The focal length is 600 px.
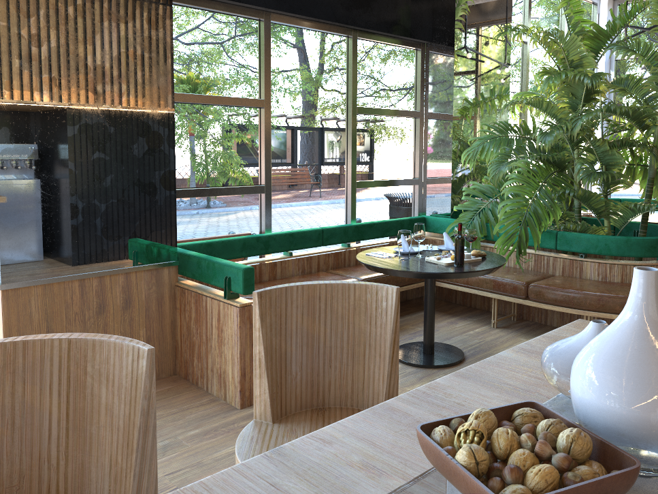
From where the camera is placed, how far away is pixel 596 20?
8467 mm

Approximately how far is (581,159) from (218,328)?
3749 millimetres

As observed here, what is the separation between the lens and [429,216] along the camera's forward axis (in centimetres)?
618

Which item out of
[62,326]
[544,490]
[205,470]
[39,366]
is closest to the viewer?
[544,490]

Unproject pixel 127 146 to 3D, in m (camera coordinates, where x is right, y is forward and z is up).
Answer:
(-1.25, 3.86, 0.63)

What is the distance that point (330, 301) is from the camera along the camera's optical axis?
1979mm

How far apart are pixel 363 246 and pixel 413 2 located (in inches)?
96.6

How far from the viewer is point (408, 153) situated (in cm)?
619

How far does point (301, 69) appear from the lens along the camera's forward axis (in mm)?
5167

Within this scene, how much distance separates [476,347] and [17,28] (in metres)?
3.71

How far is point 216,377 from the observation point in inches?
153

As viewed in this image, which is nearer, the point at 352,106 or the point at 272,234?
the point at 272,234

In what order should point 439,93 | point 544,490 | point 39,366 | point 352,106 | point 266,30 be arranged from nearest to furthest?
point 544,490
point 39,366
point 266,30
point 352,106
point 439,93

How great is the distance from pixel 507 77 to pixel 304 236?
309 centimetres

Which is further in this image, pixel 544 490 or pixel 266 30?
pixel 266 30

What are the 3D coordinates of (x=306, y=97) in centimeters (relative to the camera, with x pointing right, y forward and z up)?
(-20, 525, 131)

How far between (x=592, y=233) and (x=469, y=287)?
127 centimetres

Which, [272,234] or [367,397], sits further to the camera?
[272,234]

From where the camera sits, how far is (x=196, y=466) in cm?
310

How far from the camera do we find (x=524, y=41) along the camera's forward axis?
728 centimetres

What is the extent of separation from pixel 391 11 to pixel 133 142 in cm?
294

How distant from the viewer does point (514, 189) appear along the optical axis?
513cm

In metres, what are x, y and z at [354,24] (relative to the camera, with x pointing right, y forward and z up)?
(0.22, 5.30, 2.00)
